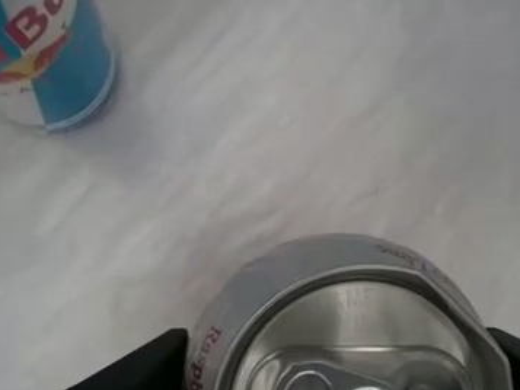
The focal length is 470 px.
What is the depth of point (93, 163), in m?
0.188
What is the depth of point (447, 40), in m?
0.204
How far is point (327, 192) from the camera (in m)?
0.201
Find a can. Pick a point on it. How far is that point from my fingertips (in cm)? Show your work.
Where the fingertips would meet: pixel (323, 349), depth ≈ 11.0 cm
Can: pixel (348, 379), depth ≈ 8.2 cm
Forward = object depth − fingertip depth = 8.2 − 11.0 = -2.8 cm
Right of the fingertips ≈ 0.2 cm
Down from the fingertips ≈ 0.1 cm
Straight-line distance = √(forward² + right² + down²) = √((-2.8)² + 0.2² + 0.1²) = 2.8 cm
